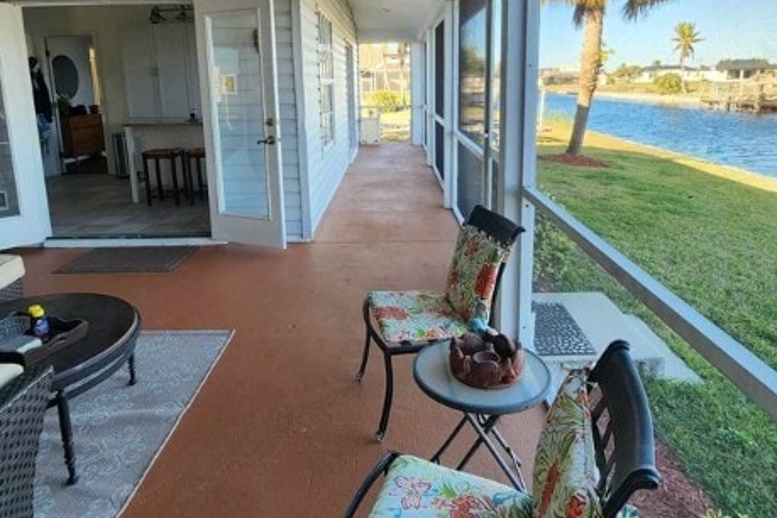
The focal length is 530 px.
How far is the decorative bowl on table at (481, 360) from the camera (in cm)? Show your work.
Edge pixels: (449, 360), (522, 360)
Physical size ≈ 23.5 cm
Size in pixels = 522 - 449 = 73 px
Distance = focal length · physical size / size in pixels = 530 · 23.5 / 73 = 170.6 cm
